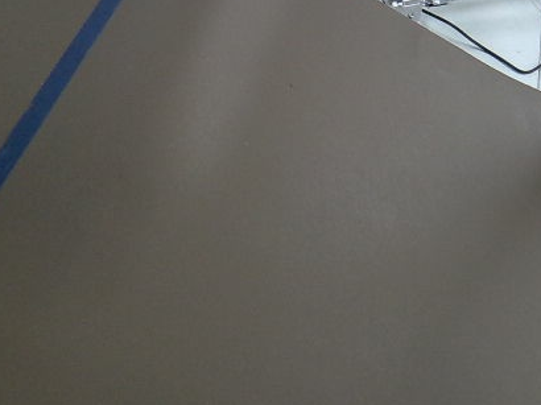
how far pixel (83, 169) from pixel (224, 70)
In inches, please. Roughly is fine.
4
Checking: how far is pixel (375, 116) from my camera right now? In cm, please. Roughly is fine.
41
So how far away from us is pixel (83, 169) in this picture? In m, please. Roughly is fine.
0.32
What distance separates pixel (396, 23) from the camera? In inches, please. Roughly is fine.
18
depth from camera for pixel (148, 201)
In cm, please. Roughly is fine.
33
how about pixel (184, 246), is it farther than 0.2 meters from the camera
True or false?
True
